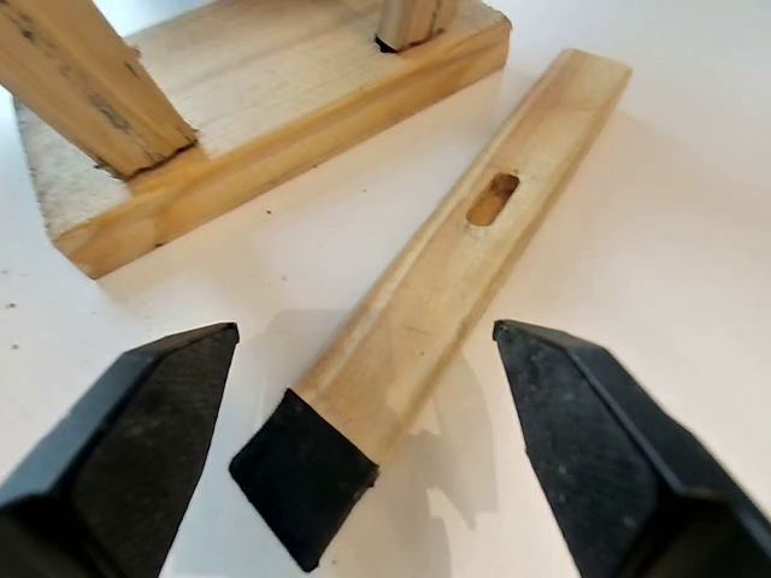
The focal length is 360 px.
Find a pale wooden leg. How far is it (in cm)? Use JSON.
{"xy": [68, 65], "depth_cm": 10.5}
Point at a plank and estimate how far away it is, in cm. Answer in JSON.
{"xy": [368, 385], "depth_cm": 11.0}
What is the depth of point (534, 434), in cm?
7.9
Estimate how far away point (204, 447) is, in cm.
8.1
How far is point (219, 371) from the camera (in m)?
0.09
